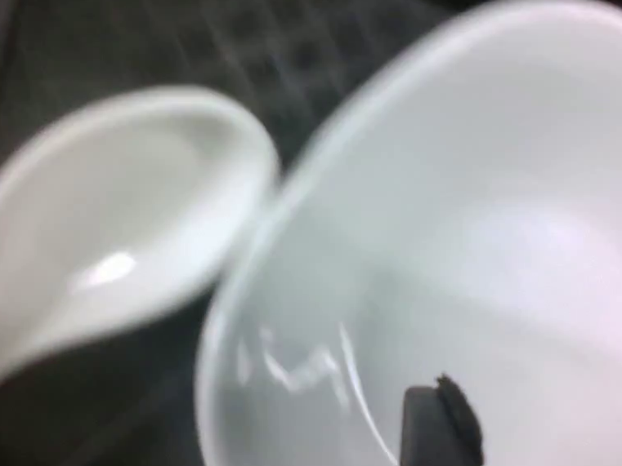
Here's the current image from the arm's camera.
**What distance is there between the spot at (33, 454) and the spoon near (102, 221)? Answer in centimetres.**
5.2 cm

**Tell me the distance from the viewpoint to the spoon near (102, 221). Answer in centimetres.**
15.4 cm

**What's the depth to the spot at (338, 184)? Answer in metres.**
0.140 m

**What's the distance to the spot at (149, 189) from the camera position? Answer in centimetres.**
15.5 cm

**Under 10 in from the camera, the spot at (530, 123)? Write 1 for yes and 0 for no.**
1

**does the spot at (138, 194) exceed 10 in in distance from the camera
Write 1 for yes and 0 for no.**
0

